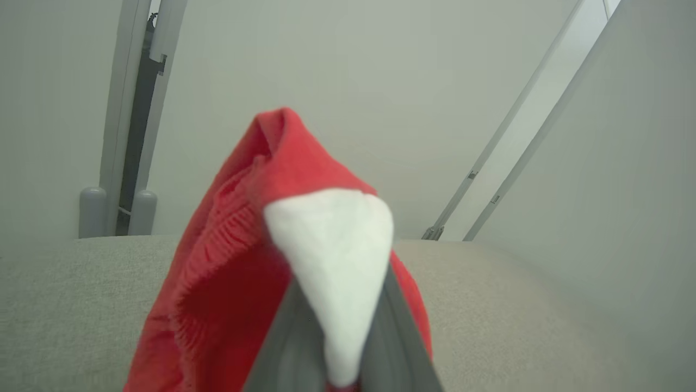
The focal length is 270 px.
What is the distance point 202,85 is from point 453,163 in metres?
0.882

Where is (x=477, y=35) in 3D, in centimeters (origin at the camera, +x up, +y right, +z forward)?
(44.8, 37.0, 73.9)

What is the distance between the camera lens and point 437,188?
1.072 meters

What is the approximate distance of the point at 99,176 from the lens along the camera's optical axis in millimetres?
451

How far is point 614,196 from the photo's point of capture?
2.541ft

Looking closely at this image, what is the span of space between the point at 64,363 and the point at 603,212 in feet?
3.841

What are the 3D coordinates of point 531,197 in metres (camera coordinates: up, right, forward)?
(-0.017, 0.701, 0.994)

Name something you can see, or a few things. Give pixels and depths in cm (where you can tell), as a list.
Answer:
- seat (516, 305): 45.0 cm
- red-and-white garment (234, 283)

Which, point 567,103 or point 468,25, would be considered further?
point 567,103

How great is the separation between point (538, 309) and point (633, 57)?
0.817 m

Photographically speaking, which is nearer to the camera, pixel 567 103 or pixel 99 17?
pixel 99 17

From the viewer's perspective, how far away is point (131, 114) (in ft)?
1.425

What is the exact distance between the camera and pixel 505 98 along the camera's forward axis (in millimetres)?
988

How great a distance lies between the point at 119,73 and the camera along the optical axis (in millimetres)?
396

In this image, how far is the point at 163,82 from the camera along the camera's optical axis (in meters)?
0.432

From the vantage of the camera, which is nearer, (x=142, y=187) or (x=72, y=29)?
(x=72, y=29)

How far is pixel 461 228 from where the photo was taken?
4.007 ft

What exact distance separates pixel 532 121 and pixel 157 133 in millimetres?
1209
